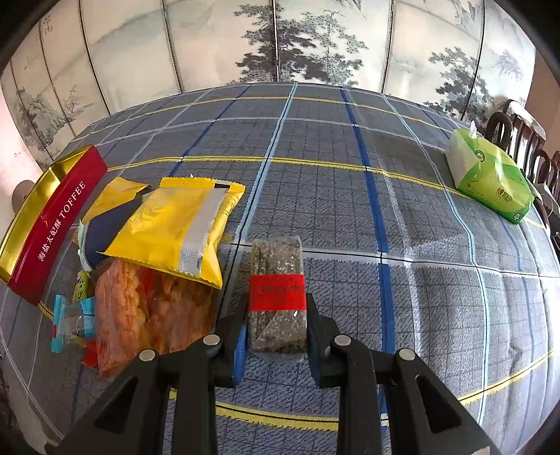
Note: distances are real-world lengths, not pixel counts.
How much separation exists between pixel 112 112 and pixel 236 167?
1.28 metres

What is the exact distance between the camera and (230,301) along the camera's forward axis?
0.13 meters

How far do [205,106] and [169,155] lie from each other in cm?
17.9

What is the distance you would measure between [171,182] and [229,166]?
7.1cm

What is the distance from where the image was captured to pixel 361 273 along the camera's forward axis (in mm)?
137

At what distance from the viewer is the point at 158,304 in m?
0.11

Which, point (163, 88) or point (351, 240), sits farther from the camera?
point (163, 88)

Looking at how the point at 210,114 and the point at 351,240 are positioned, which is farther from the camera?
the point at 210,114

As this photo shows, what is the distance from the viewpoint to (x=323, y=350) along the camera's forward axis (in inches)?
2.84

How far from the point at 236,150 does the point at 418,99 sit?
1058mm

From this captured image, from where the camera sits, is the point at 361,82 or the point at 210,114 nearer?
the point at 210,114

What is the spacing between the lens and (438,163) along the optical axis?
0.21m

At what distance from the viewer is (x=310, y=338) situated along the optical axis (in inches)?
3.28

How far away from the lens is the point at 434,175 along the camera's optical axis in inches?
7.85

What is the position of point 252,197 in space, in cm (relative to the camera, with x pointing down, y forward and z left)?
(-3.8, 18.1, 2.0)

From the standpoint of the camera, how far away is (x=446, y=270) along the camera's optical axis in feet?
0.42

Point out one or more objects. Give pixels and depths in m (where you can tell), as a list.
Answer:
- blue packet (105,224): 0.139 m
- painted folding screen (280,42)
- green tissue pack (490,182)
- orange snack bag (151,308): 0.106 m
- dark sesame bar (277,291): 0.100 m
- yellow packet (175,228): 0.111 m

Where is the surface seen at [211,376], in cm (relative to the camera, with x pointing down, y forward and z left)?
(4.6, 6.1, 2.2)
